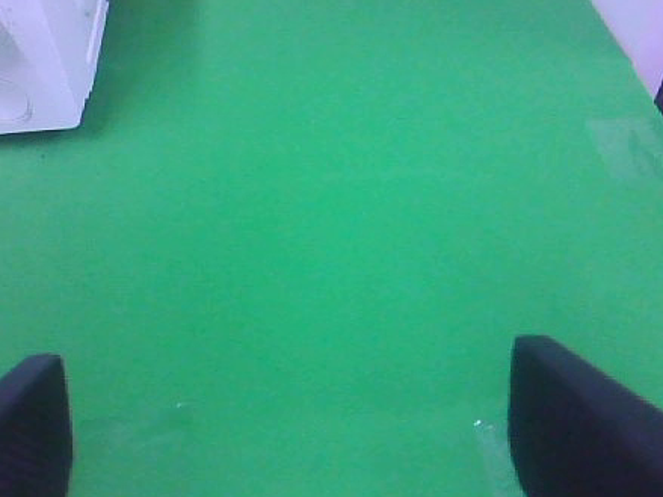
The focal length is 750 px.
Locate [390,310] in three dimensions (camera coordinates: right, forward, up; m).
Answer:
(0.033, 0.429, -0.034)

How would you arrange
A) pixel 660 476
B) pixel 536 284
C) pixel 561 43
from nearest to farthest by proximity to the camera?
1. pixel 660 476
2. pixel 536 284
3. pixel 561 43

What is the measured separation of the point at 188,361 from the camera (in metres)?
0.407

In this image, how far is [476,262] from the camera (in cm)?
45.0

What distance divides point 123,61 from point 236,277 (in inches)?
9.04

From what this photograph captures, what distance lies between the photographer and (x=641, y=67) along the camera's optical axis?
578mm

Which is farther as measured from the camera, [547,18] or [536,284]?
[547,18]

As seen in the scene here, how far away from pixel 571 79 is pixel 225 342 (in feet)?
1.052

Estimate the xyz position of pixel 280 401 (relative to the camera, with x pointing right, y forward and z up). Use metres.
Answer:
(-0.027, 0.394, -0.078)

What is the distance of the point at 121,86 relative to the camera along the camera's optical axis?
54.8 cm

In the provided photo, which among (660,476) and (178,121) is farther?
(178,121)

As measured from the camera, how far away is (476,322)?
1.393 ft

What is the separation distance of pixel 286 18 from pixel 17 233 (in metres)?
0.276

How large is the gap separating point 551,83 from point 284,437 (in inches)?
12.87

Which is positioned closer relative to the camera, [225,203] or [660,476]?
[660,476]

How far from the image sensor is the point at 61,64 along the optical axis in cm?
46.5

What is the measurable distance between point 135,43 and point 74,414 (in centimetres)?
31.5

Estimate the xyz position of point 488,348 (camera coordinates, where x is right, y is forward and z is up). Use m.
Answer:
(0.083, 0.415, -0.053)

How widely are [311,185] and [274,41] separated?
0.157 m

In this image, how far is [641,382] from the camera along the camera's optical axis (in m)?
0.404

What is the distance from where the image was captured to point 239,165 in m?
0.498

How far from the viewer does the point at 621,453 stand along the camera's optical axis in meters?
0.092

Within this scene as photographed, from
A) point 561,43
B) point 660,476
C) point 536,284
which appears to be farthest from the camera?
point 561,43
